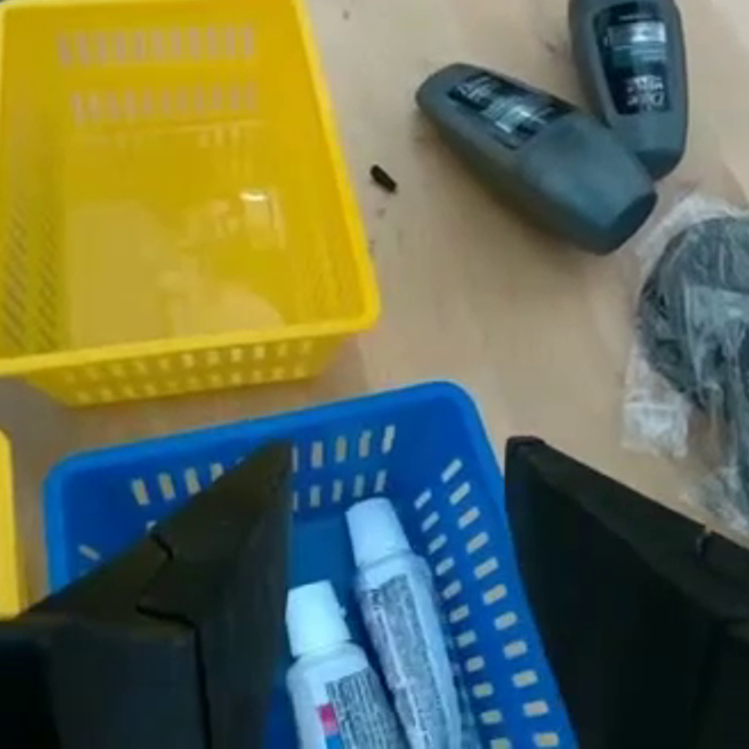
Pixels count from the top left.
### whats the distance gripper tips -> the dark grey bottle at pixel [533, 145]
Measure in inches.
8.0

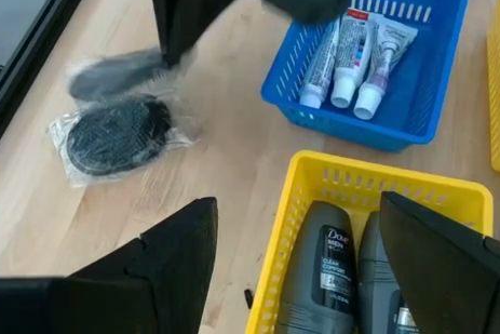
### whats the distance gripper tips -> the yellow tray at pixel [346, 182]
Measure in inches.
4.8

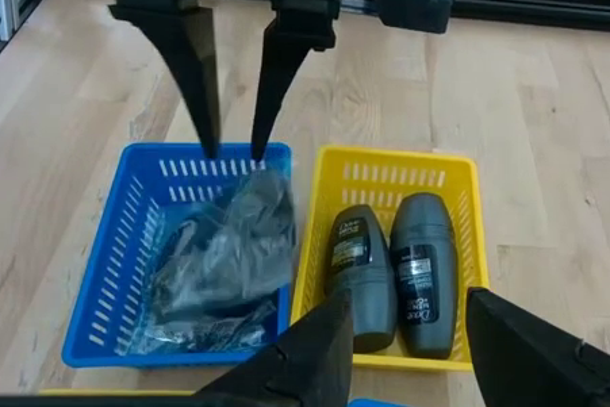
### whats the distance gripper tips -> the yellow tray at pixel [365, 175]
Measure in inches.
8.8

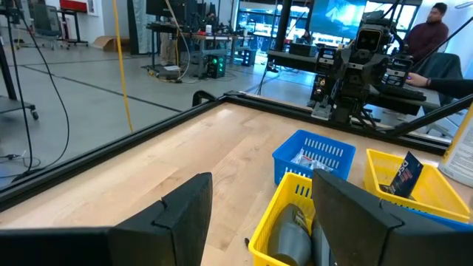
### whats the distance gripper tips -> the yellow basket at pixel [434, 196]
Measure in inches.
16.0

